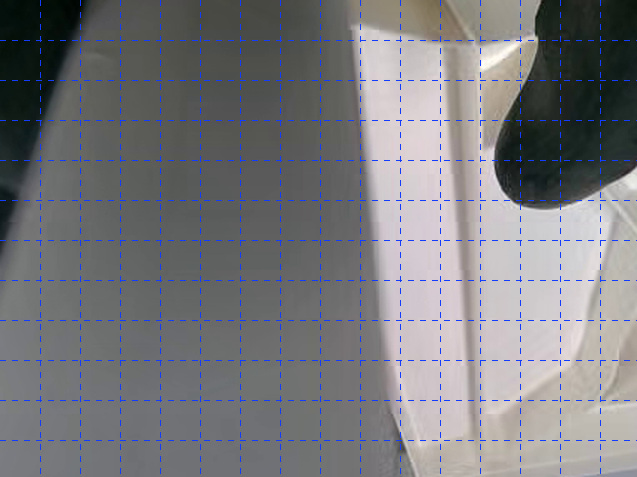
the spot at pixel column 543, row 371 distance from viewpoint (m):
0.323
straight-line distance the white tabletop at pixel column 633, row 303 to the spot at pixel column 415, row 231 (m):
0.140
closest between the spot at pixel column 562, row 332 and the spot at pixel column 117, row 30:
spot at pixel column 117, row 30
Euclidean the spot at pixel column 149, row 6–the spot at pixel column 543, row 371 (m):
0.309
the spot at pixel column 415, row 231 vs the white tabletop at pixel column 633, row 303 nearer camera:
spot at pixel column 415, row 231
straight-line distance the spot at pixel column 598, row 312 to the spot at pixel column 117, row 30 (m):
0.266
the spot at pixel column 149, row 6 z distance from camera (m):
0.065
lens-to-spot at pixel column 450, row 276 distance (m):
0.218
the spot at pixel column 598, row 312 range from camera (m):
0.275
